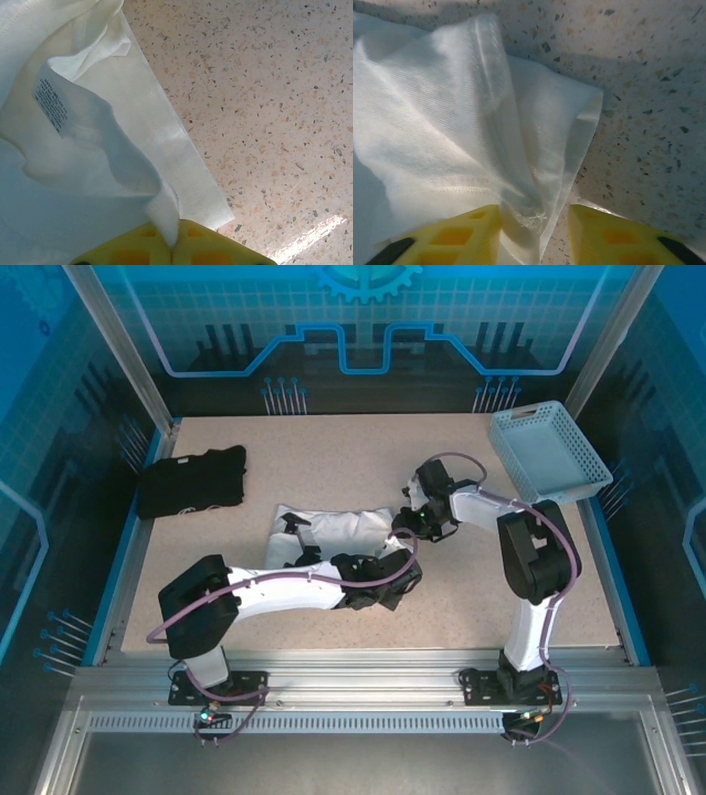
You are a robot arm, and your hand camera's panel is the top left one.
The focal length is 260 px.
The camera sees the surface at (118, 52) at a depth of seventeen centimetres.
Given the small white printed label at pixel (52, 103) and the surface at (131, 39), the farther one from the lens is the surface at (131, 39).
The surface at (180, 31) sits eighteen centimetres from the camera.
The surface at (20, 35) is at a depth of sixteen centimetres.
